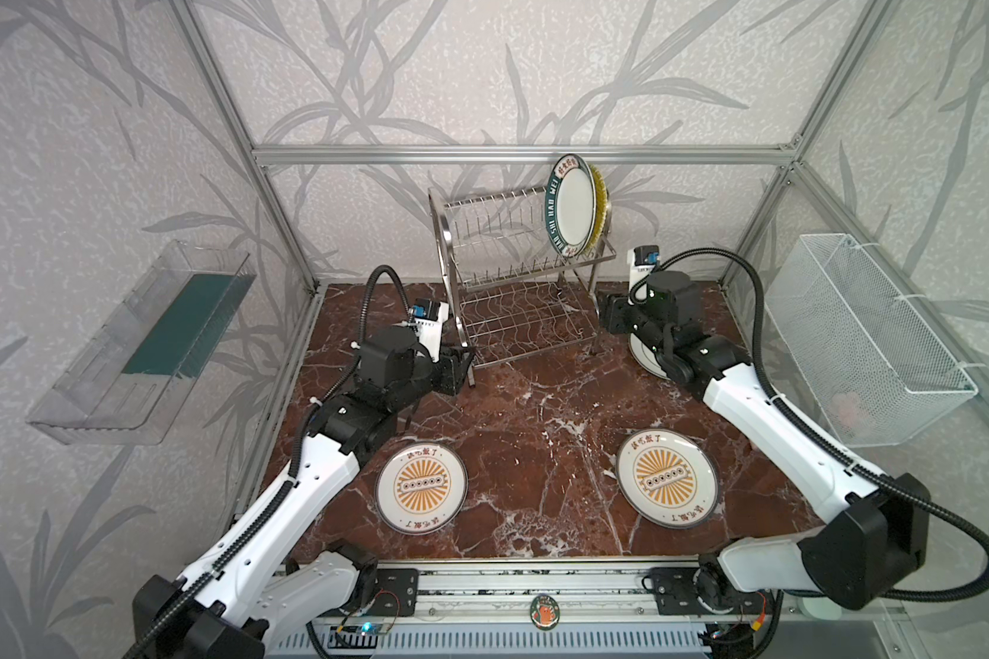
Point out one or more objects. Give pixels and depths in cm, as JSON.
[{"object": "yellow woven pattern plate", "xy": [604, 214], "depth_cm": 80.8}]
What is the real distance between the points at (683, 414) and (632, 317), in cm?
41.3
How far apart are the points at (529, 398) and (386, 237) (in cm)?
57.1
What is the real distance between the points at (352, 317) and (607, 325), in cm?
71.9
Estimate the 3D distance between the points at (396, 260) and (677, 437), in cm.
84.5
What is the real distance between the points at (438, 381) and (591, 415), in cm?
45.1
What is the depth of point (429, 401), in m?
1.003
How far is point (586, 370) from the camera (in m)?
1.060
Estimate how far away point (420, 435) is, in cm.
94.7
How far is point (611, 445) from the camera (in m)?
0.931
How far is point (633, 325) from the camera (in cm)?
68.5
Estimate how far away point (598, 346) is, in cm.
108.3
